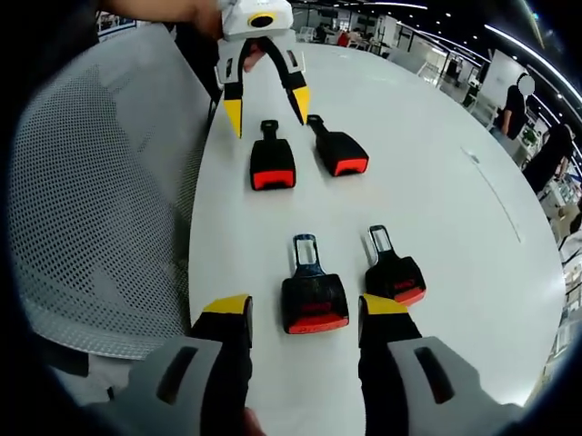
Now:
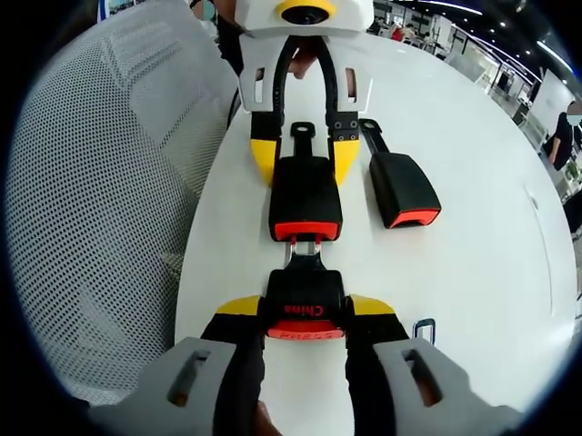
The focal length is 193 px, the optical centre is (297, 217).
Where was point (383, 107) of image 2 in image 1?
[325, 104]
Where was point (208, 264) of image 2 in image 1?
[210, 217]
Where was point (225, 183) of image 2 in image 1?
[213, 166]
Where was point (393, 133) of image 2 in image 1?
[333, 122]
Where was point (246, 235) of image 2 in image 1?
[236, 194]
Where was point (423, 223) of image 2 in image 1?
[359, 171]
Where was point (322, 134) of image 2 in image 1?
[279, 129]
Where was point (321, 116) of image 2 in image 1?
[277, 117]
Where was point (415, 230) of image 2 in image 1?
[354, 177]
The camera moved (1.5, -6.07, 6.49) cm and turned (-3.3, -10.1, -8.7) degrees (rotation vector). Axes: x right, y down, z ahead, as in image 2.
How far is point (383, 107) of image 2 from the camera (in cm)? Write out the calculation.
Match in image 1: (325, 104)
Lens distortion: too large to triangulate
Estimated depth ≈ 25.7 cm
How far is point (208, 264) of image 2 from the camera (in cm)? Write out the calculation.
Match in image 1: (210, 217)
Lens distortion: too large to triangulate
Estimated depth ≈ 13.8 cm
